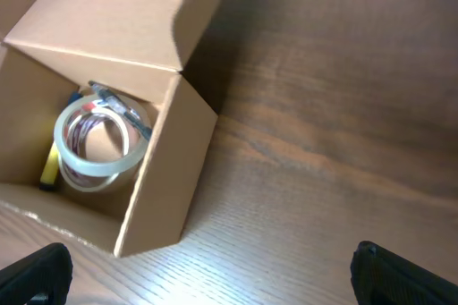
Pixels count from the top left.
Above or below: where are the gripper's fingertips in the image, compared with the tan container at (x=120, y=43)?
Below
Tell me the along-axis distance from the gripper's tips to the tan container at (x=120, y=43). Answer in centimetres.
About 17.4 centimetres
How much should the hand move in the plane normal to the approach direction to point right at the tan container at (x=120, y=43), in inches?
Left 2.8 inches; up 2.4 inches
